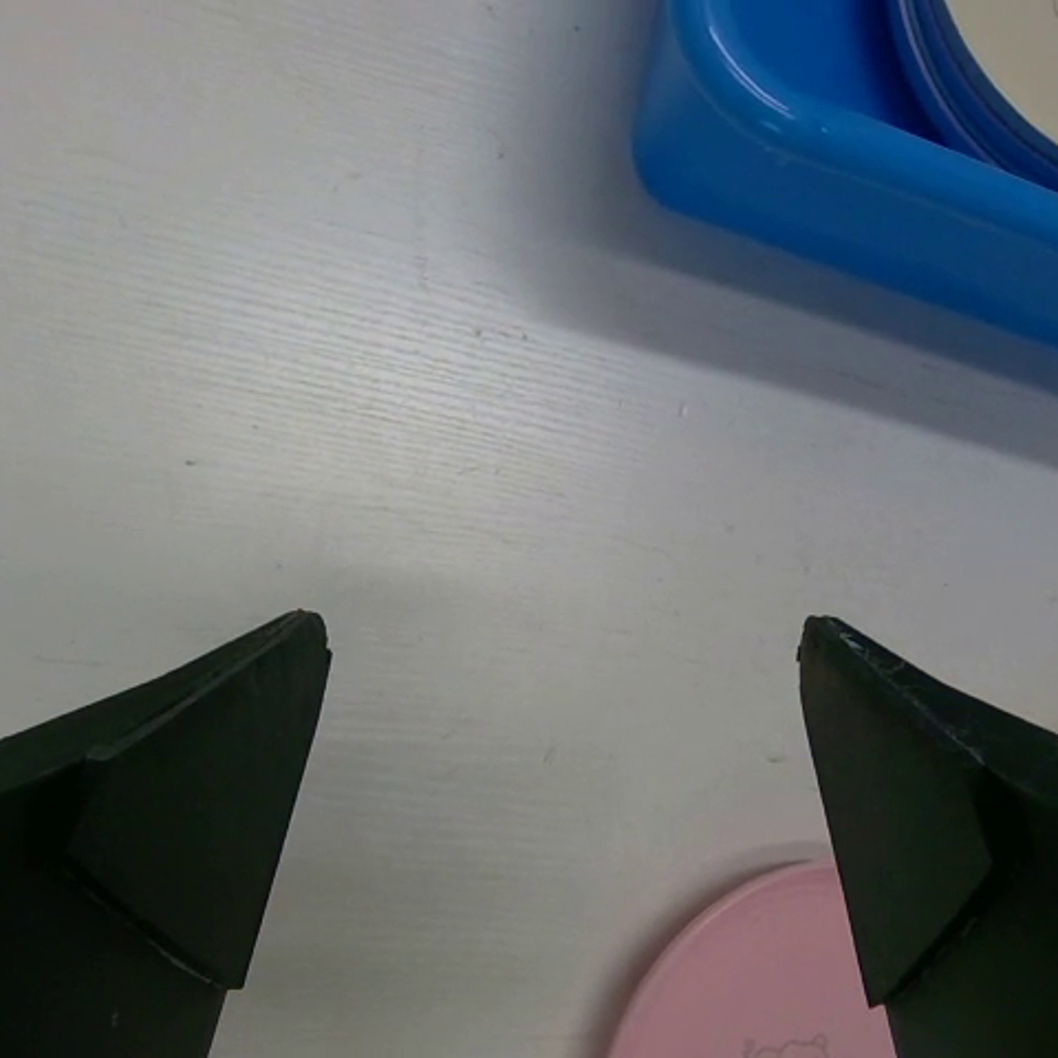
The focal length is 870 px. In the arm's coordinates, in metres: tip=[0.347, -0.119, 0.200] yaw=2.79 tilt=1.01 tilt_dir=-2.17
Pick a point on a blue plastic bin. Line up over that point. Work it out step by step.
Blue plastic bin: at (785, 133)
Spot straight below the gripper: (400, 618)
Gap right in the image ≈ 0.085 m
Gap up in the image ≈ 0.137 m
Image right, in the arm's axes = (cos(yaw), sin(yaw)) = (cos(2.79), sin(2.79)) = (-0.939, 0.344)
Image up, in the arm's axes = (-sin(yaw), cos(yaw)) = (-0.344, -0.939)
Move = gap right × image right + gap up × image up = 0.085 × (-0.939, 0.344) + 0.137 × (-0.344, -0.939) = (-0.127, -0.099) m
New position = tip + move = (0.347, -0.119) + (-0.127, -0.099) = (0.220, -0.218) m
Length of the move = √((-0.127)² + (-0.099)²) = 0.161 m
Already lined up (within 0.02 m)? 0.161 ≥ 0.02, so no
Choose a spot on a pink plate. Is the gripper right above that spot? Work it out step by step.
Pink plate: at (761, 979)
Spot straight below the gripper: (400, 618)
Gap right in the image ≈ 0.152 m
Gap up in the image ≈ -0.154 m
Image right, in the arm's axes = (cos(yaw), sin(yaw)) = (cos(2.79), sin(2.79)) = (-0.939, 0.344)
Image up, in the arm's axes = (-sin(yaw), cos(yaw)) = (-0.344, -0.939)
Move = gap right × image right + gap up × image up = 0.152 × (-0.939, 0.344) + (-0.154) × (-0.344, -0.939) = (-0.090, 0.197) m
New position = tip + move = (0.347, -0.119) + (-0.090, 0.197) = (0.257, 0.078) m
Length of the move = √((-0.090)² + 0.197²) = 0.217 m
Lined up (within 0.02 m)? 0.217 ≥ 0.02, so no
